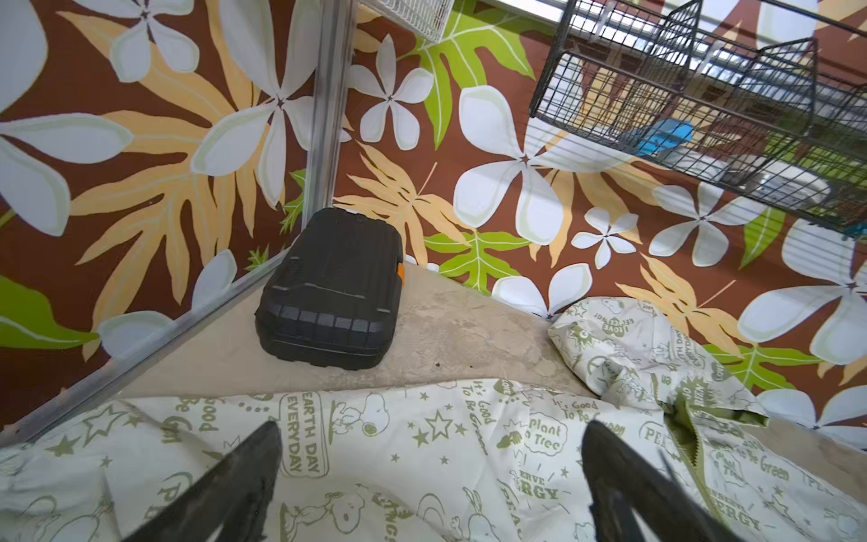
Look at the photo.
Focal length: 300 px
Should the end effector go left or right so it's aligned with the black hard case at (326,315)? left
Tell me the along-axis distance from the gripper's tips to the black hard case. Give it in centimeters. 18.2
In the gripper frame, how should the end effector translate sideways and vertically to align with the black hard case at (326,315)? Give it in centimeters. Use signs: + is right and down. -10.2, 8.3
